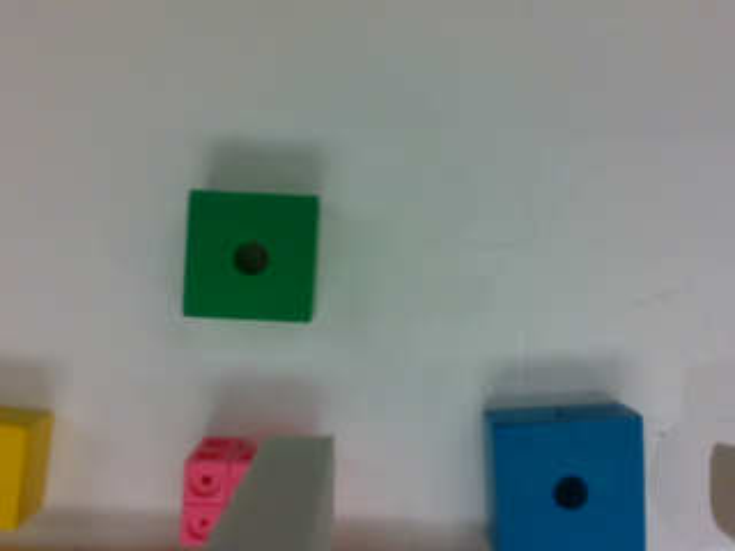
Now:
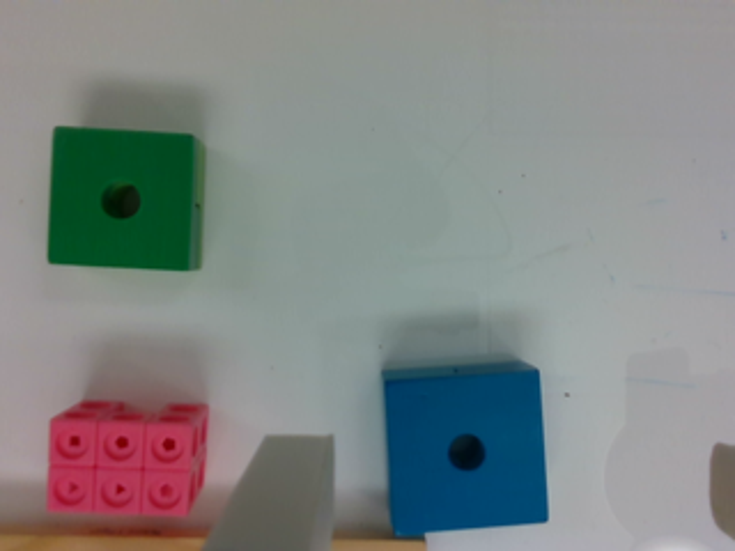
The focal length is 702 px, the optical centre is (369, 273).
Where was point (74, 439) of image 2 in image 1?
[206, 479]
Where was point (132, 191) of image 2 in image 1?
[258, 248]
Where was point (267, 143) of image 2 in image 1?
[377, 197]
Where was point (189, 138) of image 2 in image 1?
[314, 200]
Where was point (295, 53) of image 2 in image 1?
[403, 112]
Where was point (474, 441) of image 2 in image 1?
[576, 482]
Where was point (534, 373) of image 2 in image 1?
[637, 419]
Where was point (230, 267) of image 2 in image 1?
[342, 313]
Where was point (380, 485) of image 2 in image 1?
[480, 518]
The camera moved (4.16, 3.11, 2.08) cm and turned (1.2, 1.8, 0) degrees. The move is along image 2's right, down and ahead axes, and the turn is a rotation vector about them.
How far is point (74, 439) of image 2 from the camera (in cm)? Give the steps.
Same point in image 1: (206, 479)
Lens distortion: small
With the camera's turn undone = (206, 479) rotated by (-1.2, -1.8, 0) degrees = (181, 497)
Shift in x = 181 - 74 = 107 px
Pixels from centre = 181 - 369 = -188 px
Depth = (focal length · move right - pixels from centre · move ahead) / shift = (702 · 4.16 - (-188) · 2.08) / 107 = (2920.32 - (-391.04)) / 107 = 3311.36 / 107 = 30.9 cm
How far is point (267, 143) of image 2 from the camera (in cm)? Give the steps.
Same point in image 1: (377, 197)
Lens distortion: small
With the camera's turn undone = (377, 197) rotated by (-1.2, -1.8, 0) degrees = (355, 212)
Shift in x = 355 - 267 = 88 px
Pixels from centre = 355 - 369 = -14 px
Depth = (focal length · move right - pixels from centre · move ahead) / shift = (702 · 4.16 - (-14) · 2.08) / 88 = (2920.32 - (-29.12)) / 88 = 2949.44 / 88 = 33.5 cm
